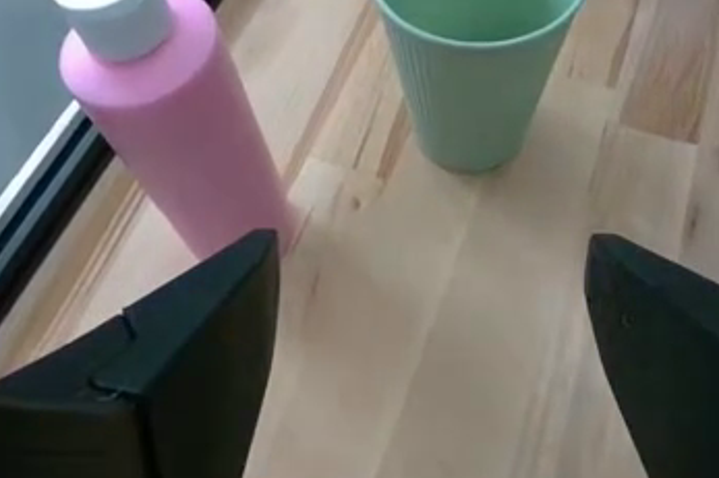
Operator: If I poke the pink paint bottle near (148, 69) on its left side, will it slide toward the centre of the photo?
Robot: yes
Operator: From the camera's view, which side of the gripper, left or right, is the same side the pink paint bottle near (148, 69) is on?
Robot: left
